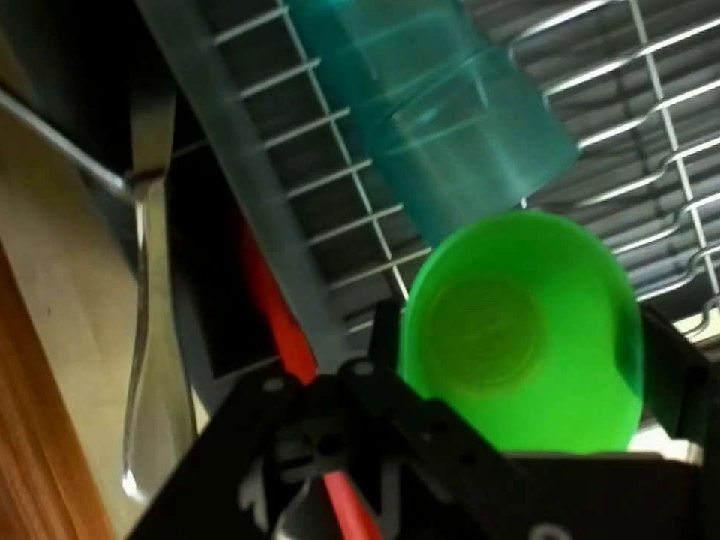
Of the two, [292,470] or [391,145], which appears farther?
[391,145]

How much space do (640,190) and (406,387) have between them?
265 mm

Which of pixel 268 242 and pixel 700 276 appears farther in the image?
pixel 700 276

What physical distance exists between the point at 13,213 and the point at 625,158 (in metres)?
0.33

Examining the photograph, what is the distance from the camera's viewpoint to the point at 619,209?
0.32 metres

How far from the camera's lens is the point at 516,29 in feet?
0.98

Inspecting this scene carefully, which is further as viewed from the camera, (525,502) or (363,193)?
(363,193)

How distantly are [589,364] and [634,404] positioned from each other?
0.056 feet

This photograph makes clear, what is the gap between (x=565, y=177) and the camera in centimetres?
31.5

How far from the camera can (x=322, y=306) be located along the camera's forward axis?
1.014ft

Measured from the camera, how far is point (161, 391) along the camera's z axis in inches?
7.58

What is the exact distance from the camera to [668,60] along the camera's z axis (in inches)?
11.58

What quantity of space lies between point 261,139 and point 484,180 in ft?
0.45

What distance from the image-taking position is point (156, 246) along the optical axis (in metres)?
0.20

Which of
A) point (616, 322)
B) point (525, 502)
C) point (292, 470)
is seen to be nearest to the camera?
point (525, 502)

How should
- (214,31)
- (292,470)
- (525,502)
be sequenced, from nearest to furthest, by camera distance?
(525,502)
(292,470)
(214,31)

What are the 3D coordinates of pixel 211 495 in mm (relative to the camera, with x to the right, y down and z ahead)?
(-22, 34, 86)

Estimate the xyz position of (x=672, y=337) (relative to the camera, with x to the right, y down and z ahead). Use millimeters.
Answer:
(78, 17, 132)

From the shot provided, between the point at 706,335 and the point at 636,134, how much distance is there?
13.3cm

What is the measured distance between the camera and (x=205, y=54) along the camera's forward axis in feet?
0.88

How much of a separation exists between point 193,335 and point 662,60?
288 mm

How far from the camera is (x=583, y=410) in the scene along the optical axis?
0.16 meters

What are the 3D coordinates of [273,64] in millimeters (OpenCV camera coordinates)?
(-47, -112, 307)
